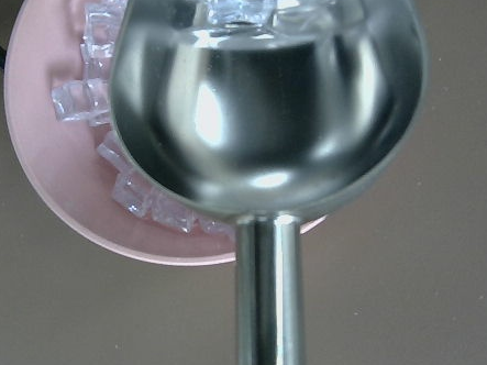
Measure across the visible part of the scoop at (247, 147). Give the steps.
True span ≈ 6.7 cm
Edge pixels: (111, 105), (367, 185)
Span in the image = √((367 − 111)² + (185 − 105)²) = 268 px
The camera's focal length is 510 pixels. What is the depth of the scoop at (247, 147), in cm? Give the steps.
Depth = focal length × true span / span in the image = 510 × 6.7 / 268 = 12.8 cm
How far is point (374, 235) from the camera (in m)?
0.292
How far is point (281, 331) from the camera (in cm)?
9.6
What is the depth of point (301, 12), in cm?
12.8
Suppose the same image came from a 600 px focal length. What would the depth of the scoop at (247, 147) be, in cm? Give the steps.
Depth = focal length × true span / span in the image = 600 × 6.7 / 268 = 15.0 cm
